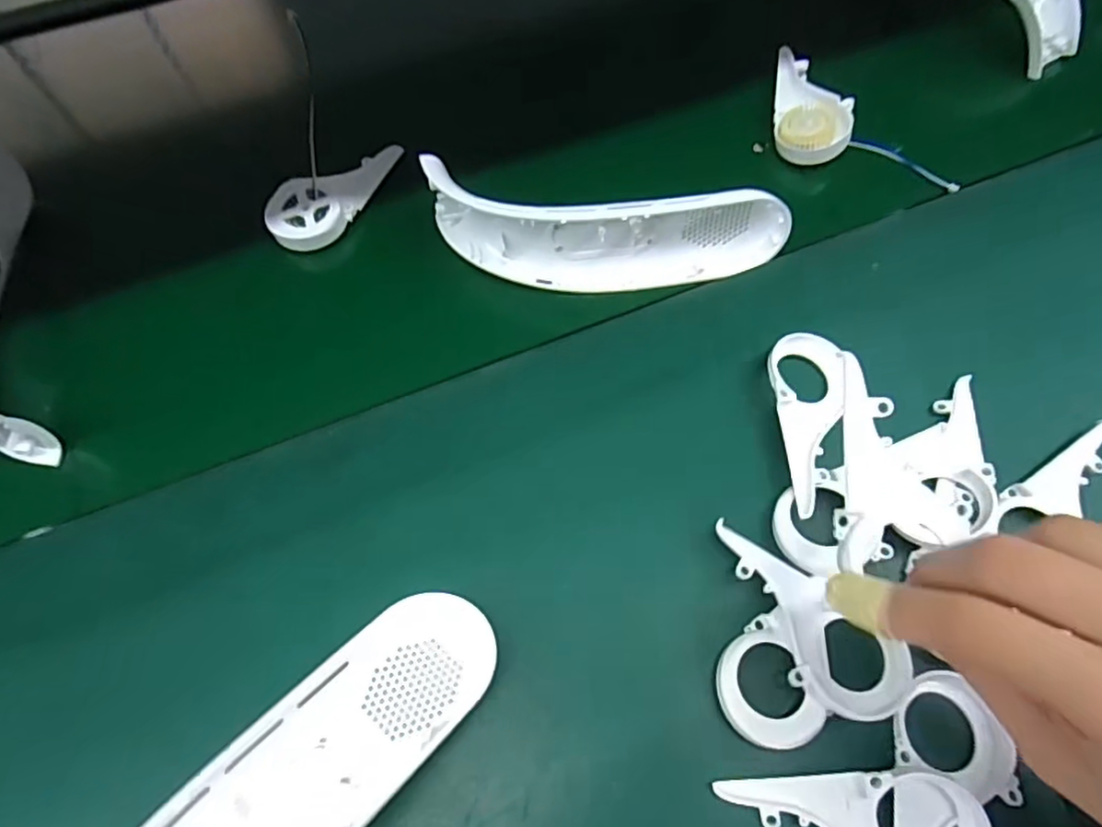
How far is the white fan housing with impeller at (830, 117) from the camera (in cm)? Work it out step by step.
Edge pixels: (781, 46), (958, 191)
Real size ≈ 14.2 cm
Size in the image = √((958 - 781)² + (191 - 46)²) = 229 px
Focal length ≈ 630 px
Distance from the camera = focal length · real size / size in the image = 630 · 14.2 / 229 = 39.1 cm
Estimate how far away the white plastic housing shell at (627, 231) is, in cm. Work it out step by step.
Edge pixels: (434, 217), (780, 252)
Real size ≈ 18.7 cm
Size in the image = √((780 - 434)² + (252 - 217)²) = 348 px
Distance from the camera = focal length · real size / size in the image = 630 · 18.7 / 348 = 33.9 cm
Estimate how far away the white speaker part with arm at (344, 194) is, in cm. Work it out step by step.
Edge pixels: (267, 201), (402, 156)
Real size ≈ 8.5 cm
Size in the image = √((402 - 267)² + (201 - 156)²) = 142 px
Distance from the camera = focal length · real size / size in the image = 630 · 8.5 / 142 = 37.7 cm
